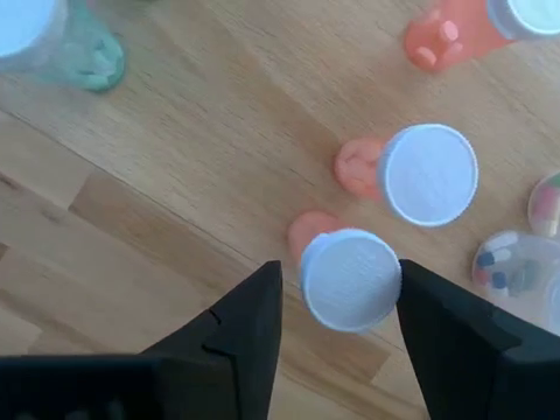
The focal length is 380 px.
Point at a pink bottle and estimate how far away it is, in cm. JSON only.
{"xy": [350, 278], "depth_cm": 9.5}
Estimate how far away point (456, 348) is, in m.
0.071
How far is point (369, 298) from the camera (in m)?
0.096
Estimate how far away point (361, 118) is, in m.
0.156
